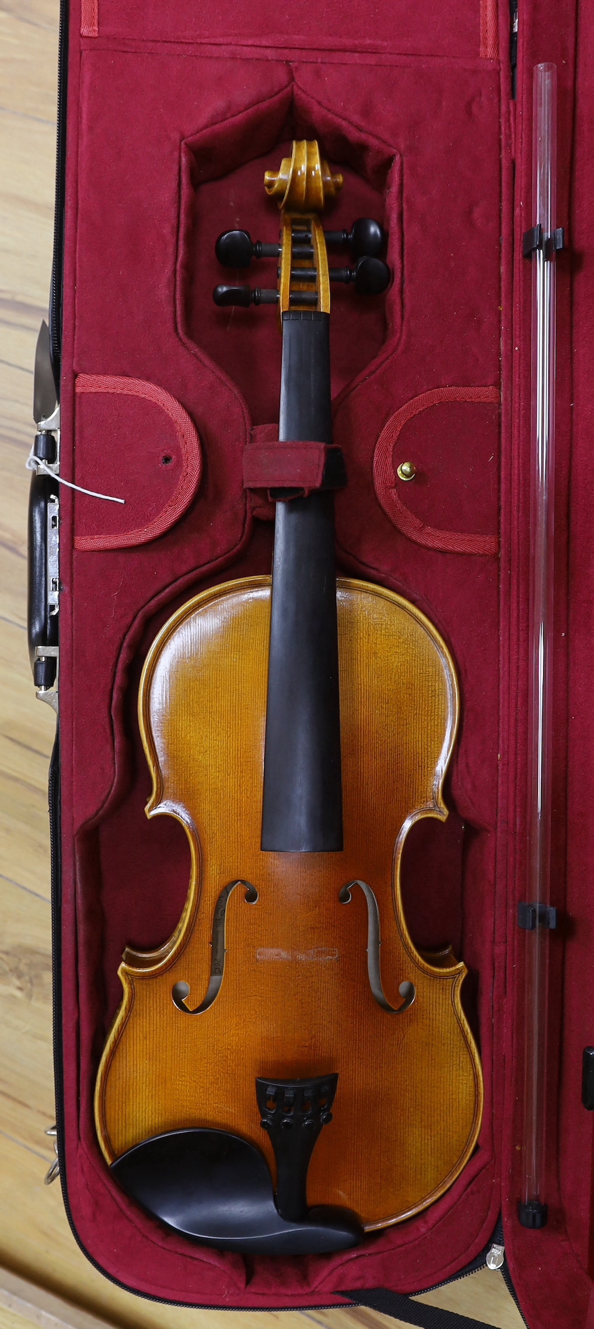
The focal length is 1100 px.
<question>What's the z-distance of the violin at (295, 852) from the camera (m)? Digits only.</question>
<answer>0.558</answer>
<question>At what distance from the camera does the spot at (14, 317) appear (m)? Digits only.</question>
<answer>0.721</answer>
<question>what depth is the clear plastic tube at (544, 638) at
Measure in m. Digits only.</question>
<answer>0.614</answer>
